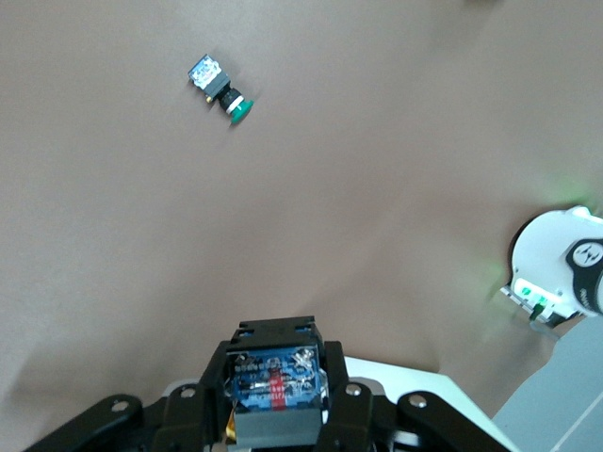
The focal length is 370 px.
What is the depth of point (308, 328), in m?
0.153
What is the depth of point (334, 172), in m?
0.526
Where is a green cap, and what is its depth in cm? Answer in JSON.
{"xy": [239, 112], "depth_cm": 44.9}
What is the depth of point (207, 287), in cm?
53.1
